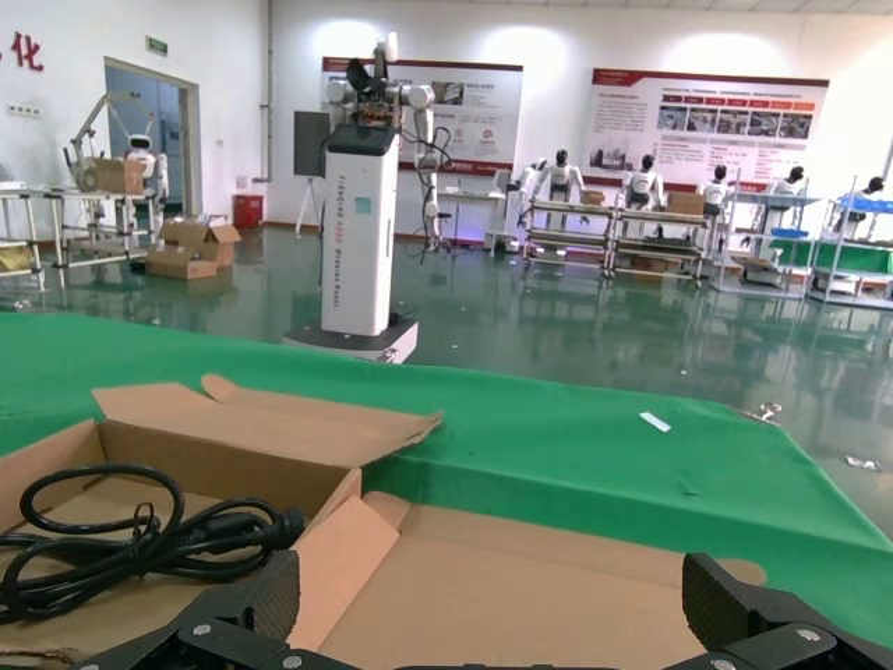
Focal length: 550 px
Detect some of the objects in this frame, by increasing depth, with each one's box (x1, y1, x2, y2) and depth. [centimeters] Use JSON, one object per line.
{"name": "open cardboard box", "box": [0, 377, 703, 669], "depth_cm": 35.8}
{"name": "brown cardboard carton", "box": [289, 493, 703, 669], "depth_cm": 35.9}
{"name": "black power cable", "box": [0, 465, 304, 625], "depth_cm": 37.2}
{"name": "brown cardboard carton", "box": [0, 377, 440, 664], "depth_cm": 46.0}
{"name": "white humanoid robot", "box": [283, 34, 446, 363], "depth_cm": 250.2}
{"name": "metal shelf rack", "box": [0, 188, 46, 292], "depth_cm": 400.0}
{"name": "brown cardboard carton", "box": [123, 161, 144, 195], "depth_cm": 459.9}
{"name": "metal shelf rack", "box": [808, 177, 893, 311], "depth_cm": 482.9}
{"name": "white humanoid robot", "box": [63, 92, 169, 230], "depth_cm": 500.2}
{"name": "green exit sign", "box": [145, 36, 169, 57], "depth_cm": 530.1}
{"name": "white humanoid robot", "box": [696, 165, 730, 254], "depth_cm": 575.0}
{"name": "brown cardboard carton", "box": [666, 191, 705, 216], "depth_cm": 588.8}
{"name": "white humanoid robot", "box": [622, 155, 666, 237], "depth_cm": 608.2}
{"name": "wall poster board", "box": [580, 68, 829, 190], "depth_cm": 609.7}
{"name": "brown cardboard carton", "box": [580, 188, 606, 205], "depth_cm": 626.9}
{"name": "white humanoid robot", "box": [530, 149, 585, 229], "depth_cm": 627.8}
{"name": "white humanoid robot", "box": [509, 158, 548, 229], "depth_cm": 630.3}
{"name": "wall poster board", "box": [321, 57, 523, 176], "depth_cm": 635.8}
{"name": "red box", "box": [233, 194, 264, 229], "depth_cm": 659.6}

